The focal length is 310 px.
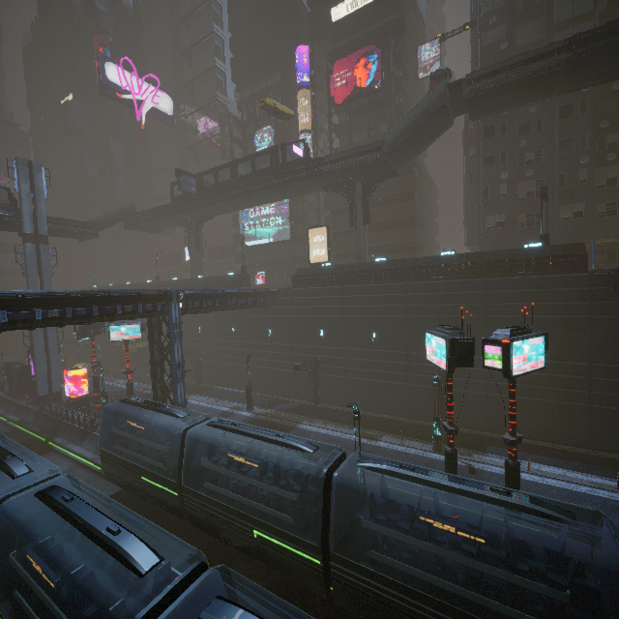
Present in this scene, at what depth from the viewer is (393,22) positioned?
116ft

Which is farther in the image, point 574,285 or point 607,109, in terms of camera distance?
point 607,109

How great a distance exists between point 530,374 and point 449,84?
75.0 feet

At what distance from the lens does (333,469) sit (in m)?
12.2

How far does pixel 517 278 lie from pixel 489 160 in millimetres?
15841

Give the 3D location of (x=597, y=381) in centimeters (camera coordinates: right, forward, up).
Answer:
(1909, 2053, -478)

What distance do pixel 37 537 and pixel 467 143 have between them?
46.1 metres

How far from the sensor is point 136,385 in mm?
41375

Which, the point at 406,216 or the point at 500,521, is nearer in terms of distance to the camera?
the point at 500,521

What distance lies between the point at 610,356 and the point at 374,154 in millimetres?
23269

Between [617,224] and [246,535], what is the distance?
3775cm

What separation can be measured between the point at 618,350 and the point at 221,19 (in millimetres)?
77812

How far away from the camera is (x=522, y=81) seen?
2267 centimetres

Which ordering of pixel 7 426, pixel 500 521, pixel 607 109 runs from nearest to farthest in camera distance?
pixel 500 521
pixel 607 109
pixel 7 426

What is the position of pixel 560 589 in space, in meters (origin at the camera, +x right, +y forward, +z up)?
(6.73, 8.30, -7.51)

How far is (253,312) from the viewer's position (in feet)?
117

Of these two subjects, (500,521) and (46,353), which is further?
(46,353)

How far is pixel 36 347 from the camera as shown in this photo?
3431cm

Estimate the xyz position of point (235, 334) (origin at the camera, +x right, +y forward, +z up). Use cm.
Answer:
(-900, 3766, -300)

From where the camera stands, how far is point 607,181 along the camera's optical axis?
28.0 m

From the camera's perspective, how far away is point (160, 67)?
64312 millimetres

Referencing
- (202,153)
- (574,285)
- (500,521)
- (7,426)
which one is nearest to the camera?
(500,521)

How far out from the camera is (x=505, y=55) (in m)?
29.5
